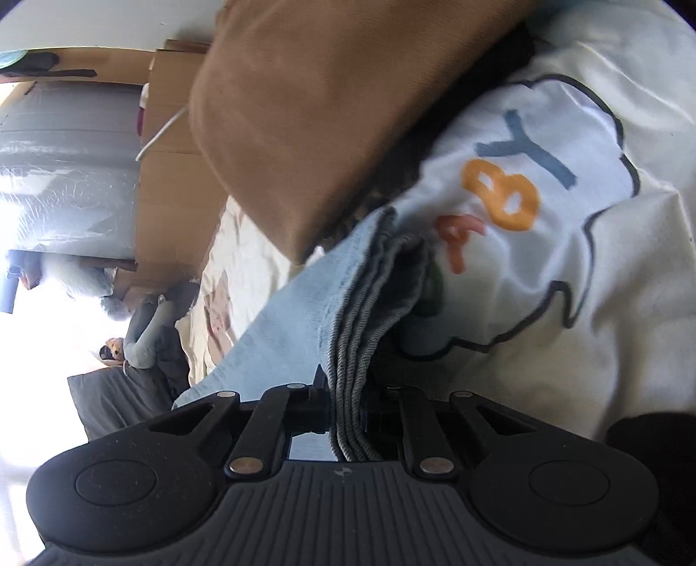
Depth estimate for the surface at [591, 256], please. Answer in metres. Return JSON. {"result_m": 0.096}
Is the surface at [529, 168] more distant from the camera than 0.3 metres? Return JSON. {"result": false}
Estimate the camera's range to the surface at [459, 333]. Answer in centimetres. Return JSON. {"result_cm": 15.6}
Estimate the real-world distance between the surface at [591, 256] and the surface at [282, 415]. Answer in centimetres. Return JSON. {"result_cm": 12.0}
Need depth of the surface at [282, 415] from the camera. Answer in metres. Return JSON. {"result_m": 0.080}
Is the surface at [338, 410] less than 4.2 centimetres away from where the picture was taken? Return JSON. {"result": false}
